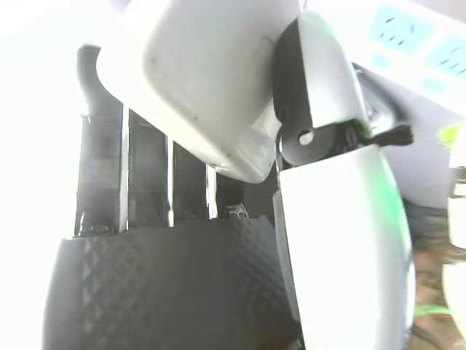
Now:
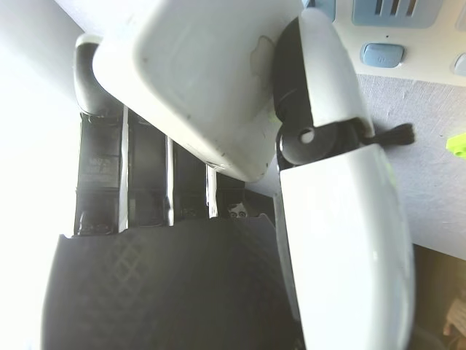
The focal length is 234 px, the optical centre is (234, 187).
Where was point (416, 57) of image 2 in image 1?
[439, 97]
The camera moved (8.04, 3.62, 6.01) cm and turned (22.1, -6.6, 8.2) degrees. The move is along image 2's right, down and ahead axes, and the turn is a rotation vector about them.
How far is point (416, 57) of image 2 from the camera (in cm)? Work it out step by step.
Same point in image 1: (439, 97)
Lens distortion: too large to triangulate
Depth ≈ 10.6 cm
